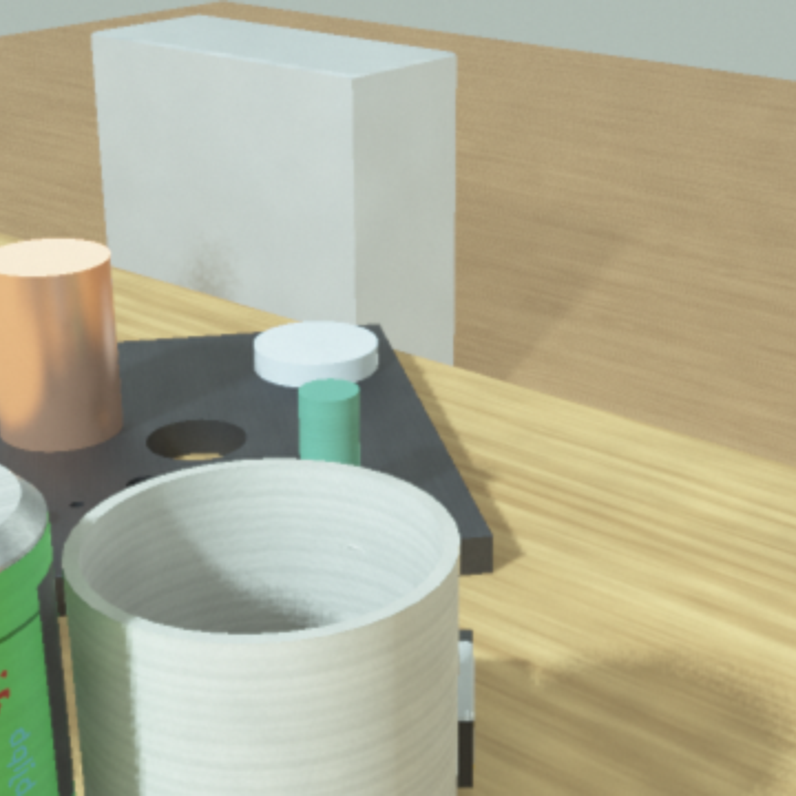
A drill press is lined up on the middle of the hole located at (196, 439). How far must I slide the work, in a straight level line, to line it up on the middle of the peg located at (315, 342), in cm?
8.5 cm
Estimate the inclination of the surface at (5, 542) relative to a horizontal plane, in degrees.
45°
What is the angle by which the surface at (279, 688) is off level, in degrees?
90°
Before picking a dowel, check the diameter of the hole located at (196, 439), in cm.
3.7 cm
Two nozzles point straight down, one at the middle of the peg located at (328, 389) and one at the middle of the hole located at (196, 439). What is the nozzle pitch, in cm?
8.0 cm
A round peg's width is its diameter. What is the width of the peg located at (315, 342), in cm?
5.1 cm
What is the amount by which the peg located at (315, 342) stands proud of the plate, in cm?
1.0 cm
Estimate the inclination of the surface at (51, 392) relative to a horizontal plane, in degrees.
90°
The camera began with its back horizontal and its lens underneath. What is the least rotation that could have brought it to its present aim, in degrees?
68°
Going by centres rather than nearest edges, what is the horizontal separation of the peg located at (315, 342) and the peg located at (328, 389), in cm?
13.6 cm
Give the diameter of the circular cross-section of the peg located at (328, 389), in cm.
2.0 cm
